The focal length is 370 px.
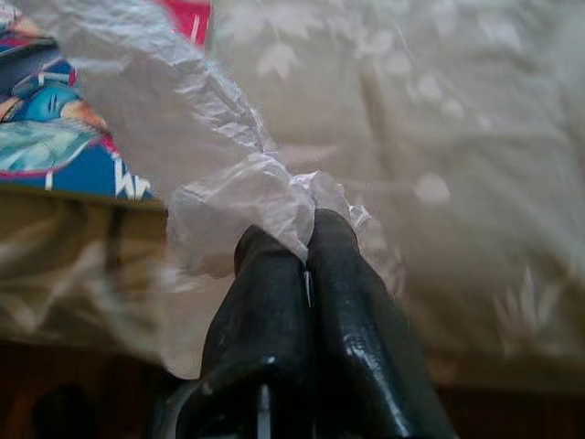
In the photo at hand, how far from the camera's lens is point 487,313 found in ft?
0.77

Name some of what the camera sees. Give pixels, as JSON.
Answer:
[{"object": "crinkly clear plastic bag", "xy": [228, 198]}]

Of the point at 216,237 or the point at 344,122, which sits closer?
the point at 216,237

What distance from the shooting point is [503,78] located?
265 mm

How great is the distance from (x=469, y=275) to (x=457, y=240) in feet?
0.08

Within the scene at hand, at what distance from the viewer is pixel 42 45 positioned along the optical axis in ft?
0.75

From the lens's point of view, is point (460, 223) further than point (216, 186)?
Yes

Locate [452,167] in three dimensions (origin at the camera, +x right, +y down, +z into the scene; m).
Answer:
(0.108, -0.032, 0.243)

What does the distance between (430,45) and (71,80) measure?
0.24 metres

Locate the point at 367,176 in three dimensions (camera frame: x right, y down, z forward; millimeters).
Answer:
(51, -26, 239)

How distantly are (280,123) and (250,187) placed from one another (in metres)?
0.17

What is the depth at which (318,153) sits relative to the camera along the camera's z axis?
0.24 m

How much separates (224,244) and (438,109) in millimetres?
215

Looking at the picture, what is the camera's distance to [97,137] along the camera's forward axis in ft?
0.69

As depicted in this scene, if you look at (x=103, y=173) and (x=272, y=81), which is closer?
(x=103, y=173)

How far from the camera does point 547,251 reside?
23.7cm

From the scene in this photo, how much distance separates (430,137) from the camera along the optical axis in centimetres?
24.8

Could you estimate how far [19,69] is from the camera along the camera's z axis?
8.77 inches
